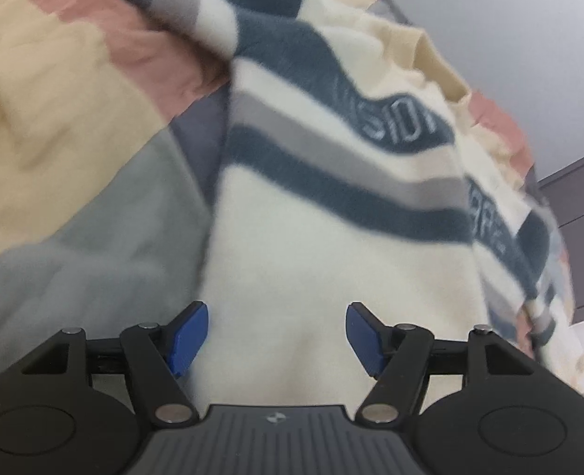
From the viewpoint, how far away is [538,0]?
0.998 meters

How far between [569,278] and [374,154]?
86.5 centimetres

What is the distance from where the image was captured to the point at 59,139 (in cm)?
13.2

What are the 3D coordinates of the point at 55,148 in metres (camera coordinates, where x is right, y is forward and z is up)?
(-0.108, 0.130, 0.040)

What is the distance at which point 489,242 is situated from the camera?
0.363m

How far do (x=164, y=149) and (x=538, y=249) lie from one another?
551 mm

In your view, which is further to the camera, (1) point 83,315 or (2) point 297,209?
(2) point 297,209

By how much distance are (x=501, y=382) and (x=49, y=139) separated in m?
0.188

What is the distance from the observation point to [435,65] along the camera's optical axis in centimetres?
44.5

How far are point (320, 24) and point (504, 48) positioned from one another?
1.473 m

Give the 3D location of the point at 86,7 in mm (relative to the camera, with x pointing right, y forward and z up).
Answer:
(-134, 163, 150)

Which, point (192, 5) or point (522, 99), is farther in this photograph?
point (522, 99)

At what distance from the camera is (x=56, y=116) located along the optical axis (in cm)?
13.2

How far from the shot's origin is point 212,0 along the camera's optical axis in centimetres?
21.7

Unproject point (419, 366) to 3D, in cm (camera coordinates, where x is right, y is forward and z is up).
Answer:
(3.2, 8.0, -3.2)

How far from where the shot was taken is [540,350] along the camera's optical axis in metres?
0.457

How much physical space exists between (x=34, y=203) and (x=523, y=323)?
52.7 centimetres

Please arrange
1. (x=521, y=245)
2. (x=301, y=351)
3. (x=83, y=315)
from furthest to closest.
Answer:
(x=521, y=245)
(x=301, y=351)
(x=83, y=315)

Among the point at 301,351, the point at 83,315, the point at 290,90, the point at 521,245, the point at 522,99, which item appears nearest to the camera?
the point at 83,315

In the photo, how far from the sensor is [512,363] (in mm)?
75

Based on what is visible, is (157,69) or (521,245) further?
(521,245)

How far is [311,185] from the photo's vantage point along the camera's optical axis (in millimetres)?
231

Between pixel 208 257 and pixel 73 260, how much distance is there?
0.233 feet
